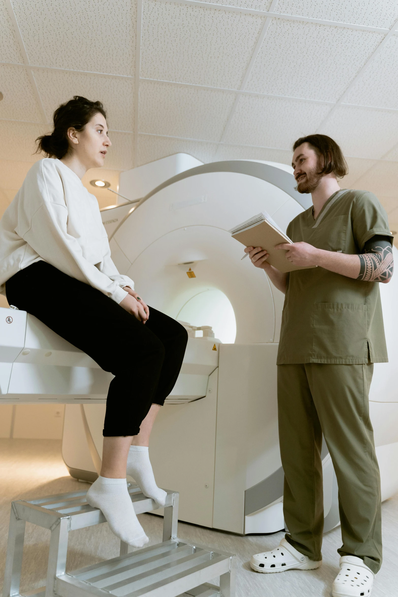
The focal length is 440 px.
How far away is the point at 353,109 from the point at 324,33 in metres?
0.66

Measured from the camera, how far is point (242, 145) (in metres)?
3.14

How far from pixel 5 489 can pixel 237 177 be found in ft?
5.87

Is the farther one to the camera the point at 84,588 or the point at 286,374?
the point at 286,374

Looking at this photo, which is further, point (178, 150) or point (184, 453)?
point (178, 150)

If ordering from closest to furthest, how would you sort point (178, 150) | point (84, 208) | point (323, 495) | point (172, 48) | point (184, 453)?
point (84, 208), point (323, 495), point (184, 453), point (172, 48), point (178, 150)

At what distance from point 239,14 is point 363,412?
186cm

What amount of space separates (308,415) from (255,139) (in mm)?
2239

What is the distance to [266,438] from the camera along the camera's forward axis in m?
1.60

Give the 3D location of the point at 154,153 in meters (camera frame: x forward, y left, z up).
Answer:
(3.27, 0.33, 1.08)

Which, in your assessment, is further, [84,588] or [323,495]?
[323,495]

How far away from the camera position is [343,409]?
4.05ft

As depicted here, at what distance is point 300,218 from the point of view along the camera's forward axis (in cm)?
156

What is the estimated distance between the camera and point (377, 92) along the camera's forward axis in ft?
8.30

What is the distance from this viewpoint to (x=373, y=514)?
119 cm

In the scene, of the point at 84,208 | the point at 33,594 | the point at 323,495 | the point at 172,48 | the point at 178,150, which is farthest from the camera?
the point at 178,150

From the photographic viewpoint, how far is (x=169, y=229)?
2.10 metres

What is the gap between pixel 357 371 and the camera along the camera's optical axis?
1246 millimetres

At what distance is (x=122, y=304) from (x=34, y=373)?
271mm

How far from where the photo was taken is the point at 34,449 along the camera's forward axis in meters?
3.37

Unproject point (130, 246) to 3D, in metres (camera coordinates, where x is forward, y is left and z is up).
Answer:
(2.24, 0.35, 0.26)

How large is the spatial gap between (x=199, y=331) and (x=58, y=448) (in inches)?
91.5

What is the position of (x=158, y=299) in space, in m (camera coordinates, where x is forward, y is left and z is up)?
(2.11, 0.19, -0.01)
